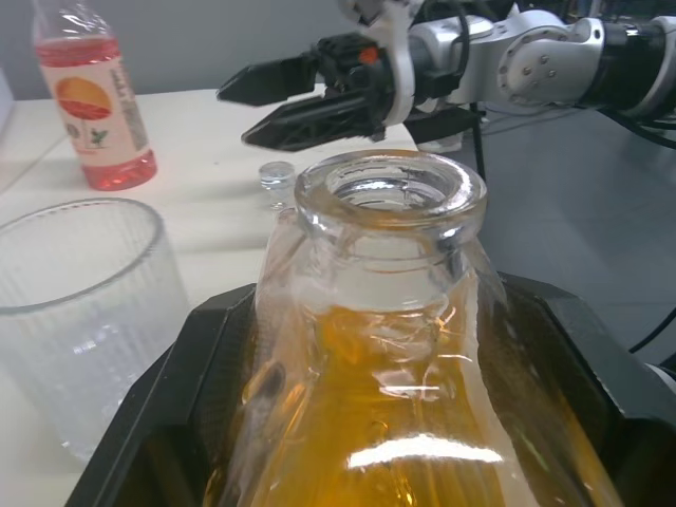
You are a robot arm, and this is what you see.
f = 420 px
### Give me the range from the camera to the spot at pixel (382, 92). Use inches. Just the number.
10.3

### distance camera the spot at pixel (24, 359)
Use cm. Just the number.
13.5

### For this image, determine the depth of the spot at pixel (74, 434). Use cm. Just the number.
15.8

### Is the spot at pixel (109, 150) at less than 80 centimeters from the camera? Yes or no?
yes

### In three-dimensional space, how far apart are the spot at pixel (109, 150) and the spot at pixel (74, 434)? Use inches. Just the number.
10.9

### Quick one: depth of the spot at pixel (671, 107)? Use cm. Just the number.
28.6

